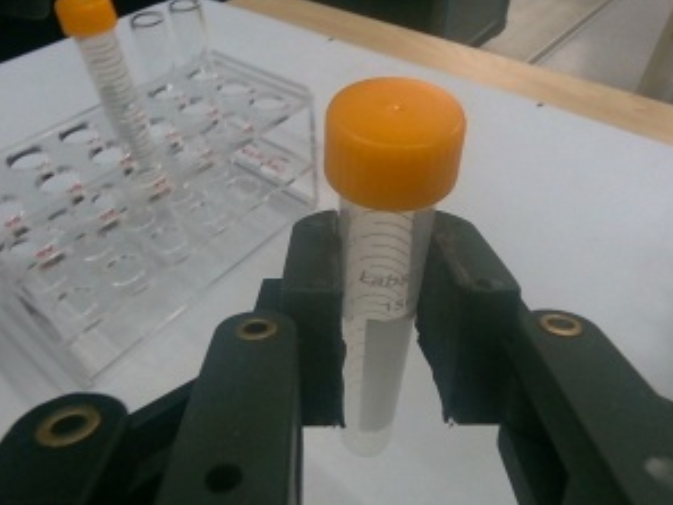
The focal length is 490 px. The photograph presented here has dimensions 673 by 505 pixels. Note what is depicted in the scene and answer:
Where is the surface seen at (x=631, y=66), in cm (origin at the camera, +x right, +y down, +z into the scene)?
(113.1, -71.4, 187.0)

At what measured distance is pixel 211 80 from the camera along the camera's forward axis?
0.835ft

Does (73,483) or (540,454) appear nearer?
(73,483)

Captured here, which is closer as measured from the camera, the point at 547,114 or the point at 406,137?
the point at 406,137

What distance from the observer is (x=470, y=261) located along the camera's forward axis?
0.08 metres

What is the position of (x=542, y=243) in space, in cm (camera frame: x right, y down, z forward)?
(11.2, -0.5, 26.6)

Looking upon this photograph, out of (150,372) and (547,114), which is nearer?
(150,372)

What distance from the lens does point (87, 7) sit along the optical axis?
7.64 inches

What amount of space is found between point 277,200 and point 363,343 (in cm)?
20.4

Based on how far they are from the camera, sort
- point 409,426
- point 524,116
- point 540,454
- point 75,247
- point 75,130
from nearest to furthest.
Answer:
point 540,454 < point 75,247 < point 409,426 < point 75,130 < point 524,116

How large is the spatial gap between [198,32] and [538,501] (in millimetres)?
243

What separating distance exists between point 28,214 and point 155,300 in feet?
0.23

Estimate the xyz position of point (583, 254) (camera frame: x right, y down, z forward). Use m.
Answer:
(0.132, 0.001, 0.259)

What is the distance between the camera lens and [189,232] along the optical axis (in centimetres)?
23.5

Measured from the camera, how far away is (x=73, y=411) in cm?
6.1

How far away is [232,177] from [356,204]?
8.31 inches

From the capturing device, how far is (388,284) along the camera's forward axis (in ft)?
0.28

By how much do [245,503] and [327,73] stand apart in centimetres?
39.5

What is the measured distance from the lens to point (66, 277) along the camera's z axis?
7.02 inches

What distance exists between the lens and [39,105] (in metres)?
0.38

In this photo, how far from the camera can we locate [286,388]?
0.206 ft

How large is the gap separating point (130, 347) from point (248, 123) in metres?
0.12

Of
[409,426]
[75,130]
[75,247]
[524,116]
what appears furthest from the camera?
[524,116]
